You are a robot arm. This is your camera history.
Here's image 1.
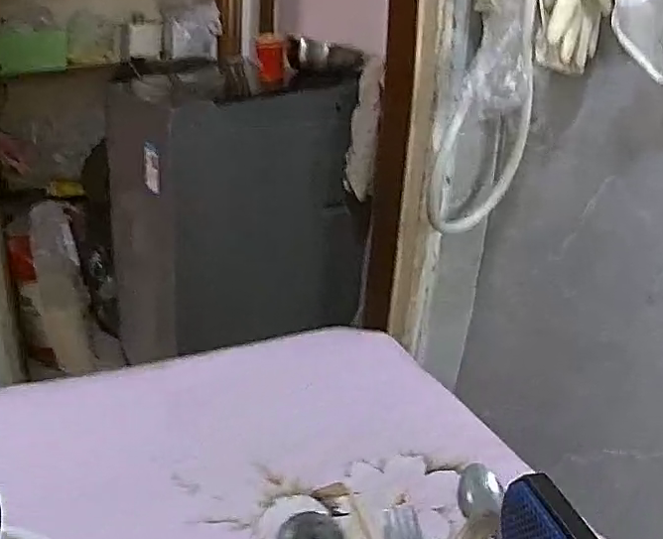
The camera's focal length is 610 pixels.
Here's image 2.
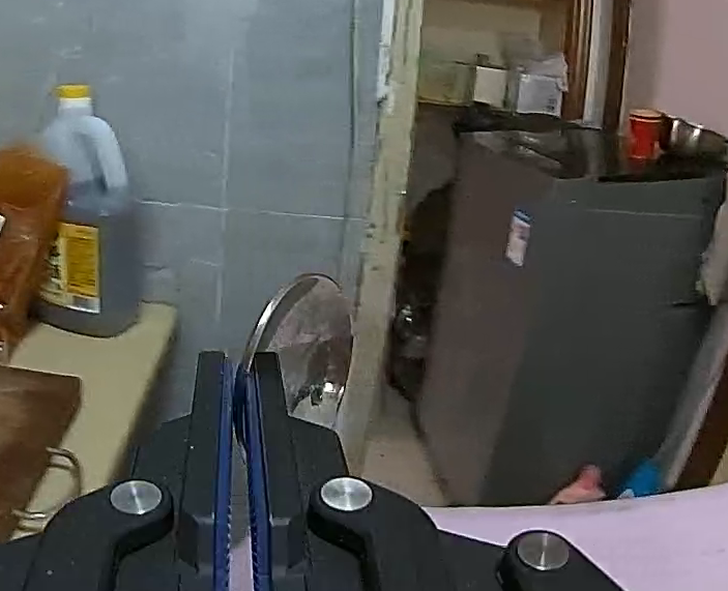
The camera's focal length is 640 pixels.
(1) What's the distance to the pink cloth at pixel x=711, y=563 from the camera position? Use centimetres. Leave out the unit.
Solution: 41.0
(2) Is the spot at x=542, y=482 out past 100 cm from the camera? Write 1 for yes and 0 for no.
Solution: 1
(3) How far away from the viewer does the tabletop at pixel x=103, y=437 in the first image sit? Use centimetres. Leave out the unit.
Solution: 42.0
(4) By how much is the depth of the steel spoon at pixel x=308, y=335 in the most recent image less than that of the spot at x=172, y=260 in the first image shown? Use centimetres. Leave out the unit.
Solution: 108.1
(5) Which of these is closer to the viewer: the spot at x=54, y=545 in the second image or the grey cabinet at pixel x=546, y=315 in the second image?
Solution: spot at x=54, y=545 in the second image
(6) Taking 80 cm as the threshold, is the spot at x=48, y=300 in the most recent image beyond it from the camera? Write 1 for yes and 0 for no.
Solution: 0
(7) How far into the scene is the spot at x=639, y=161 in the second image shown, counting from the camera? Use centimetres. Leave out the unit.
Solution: 123.9
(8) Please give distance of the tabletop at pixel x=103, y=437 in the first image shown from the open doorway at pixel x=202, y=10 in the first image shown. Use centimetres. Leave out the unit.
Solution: 176.6
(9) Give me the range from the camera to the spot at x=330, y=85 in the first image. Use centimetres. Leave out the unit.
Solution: 128.4
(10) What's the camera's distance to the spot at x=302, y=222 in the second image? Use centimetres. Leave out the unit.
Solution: 69.3
